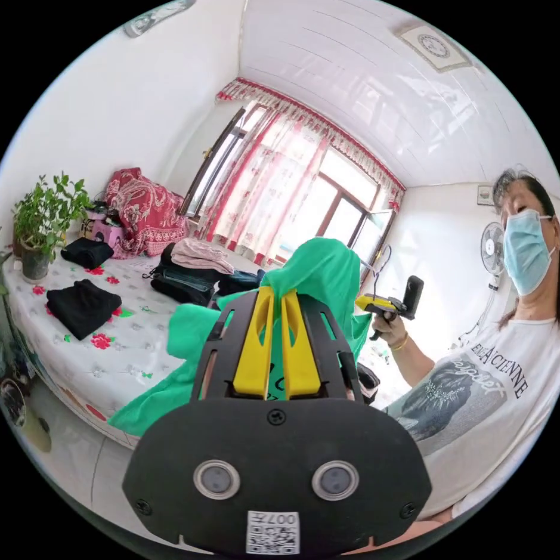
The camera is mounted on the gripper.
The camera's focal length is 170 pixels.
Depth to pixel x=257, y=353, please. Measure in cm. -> Approx. 7.3 cm.
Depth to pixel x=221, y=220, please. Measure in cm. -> Approx. 209.5 cm.
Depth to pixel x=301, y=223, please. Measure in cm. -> Approx. 257.9 cm.
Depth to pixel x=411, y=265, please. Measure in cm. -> Approx. 193.0 cm.
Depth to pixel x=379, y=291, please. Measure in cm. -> Approx. 228.7 cm.
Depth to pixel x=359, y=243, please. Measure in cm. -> Approx. 272.8 cm.
